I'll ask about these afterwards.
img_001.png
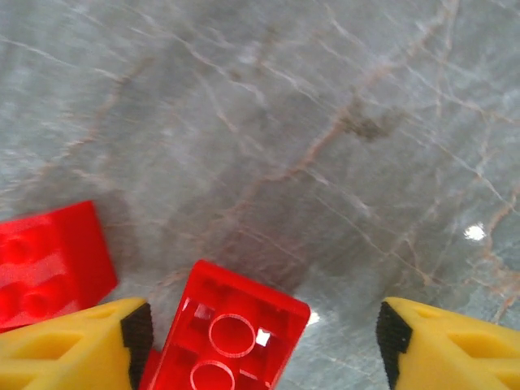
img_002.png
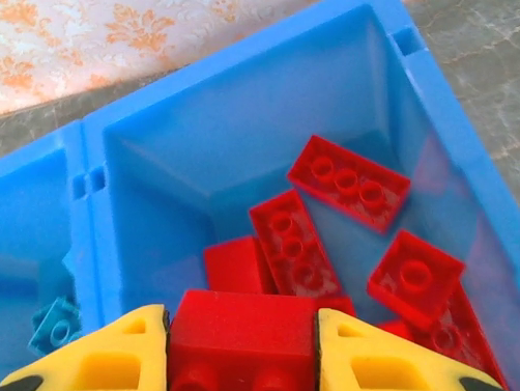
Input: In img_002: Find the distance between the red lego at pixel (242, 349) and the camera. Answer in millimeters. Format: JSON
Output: {"estimate_mm": 77}
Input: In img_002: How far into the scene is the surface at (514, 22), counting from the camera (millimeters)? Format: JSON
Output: {"estimate_mm": 254}
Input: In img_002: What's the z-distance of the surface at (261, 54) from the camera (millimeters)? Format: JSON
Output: {"estimate_mm": 173}
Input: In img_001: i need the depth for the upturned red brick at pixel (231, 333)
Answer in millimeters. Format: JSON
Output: {"estimate_mm": 85}
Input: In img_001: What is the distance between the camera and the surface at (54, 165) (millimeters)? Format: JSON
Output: {"estimate_mm": 105}
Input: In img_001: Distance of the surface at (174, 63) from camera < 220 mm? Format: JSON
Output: {"estimate": true}
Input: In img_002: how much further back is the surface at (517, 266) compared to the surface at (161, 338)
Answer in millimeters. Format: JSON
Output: {"estimate_mm": 44}
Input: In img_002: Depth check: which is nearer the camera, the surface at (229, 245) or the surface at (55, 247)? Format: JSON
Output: {"estimate": "surface at (229, 245)"}
